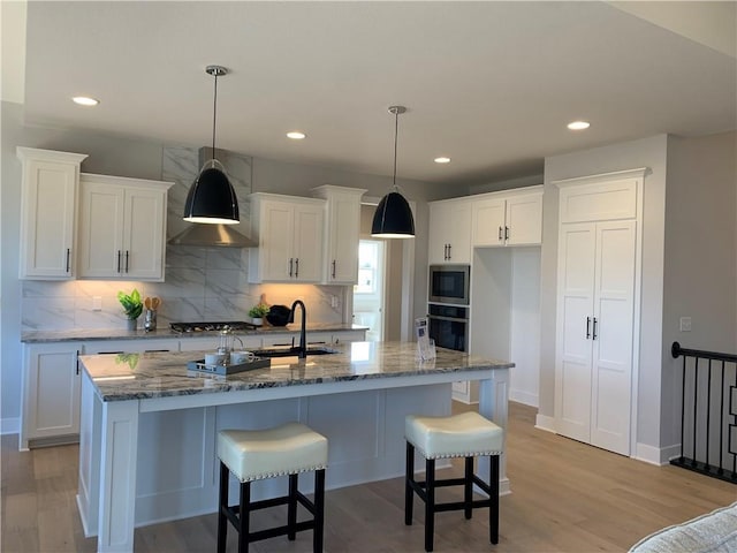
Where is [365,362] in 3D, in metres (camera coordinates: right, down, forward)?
(-0.02, 0.53, 3.38)

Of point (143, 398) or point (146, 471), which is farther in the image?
point (146, 471)

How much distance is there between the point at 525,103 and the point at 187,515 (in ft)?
11.0

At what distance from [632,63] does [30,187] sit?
4401 mm

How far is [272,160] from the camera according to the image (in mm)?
5898

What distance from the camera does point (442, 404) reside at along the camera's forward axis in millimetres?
4004

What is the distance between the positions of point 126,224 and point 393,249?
467 cm

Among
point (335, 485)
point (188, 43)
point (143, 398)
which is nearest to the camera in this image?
point (143, 398)

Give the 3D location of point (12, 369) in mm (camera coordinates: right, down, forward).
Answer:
(-3043, 792, 4719)

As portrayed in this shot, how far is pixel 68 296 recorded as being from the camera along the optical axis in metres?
4.89

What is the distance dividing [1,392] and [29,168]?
1905 millimetres

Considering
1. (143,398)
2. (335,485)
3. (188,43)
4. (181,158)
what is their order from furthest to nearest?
(181,158), (335,485), (188,43), (143,398)

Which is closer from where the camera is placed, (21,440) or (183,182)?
(21,440)

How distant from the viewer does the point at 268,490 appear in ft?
11.2

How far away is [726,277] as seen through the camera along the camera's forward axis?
4.82 meters

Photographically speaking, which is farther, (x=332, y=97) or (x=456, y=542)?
(x=332, y=97)

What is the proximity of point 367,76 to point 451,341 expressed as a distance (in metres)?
3.89

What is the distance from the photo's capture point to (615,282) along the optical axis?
4727mm

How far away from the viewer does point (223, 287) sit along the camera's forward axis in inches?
222

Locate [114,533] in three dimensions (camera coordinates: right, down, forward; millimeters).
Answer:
(-1141, 1157, 2484)

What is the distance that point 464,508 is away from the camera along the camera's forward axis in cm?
301

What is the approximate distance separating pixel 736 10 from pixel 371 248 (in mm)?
6098

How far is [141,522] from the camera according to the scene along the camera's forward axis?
3057mm
